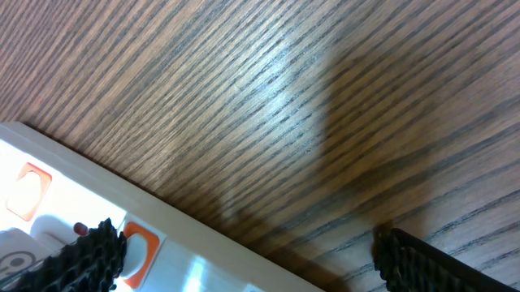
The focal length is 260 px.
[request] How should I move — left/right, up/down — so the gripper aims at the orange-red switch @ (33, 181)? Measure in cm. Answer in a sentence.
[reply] Aligning the claw with the orange-red switch @ (33, 181) in the gripper frame takes 9.4 centimeters left and 1.2 centimeters up.
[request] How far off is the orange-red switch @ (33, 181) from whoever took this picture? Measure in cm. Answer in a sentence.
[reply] The image puts the orange-red switch @ (33, 181) at a depth of 10.9 centimeters.
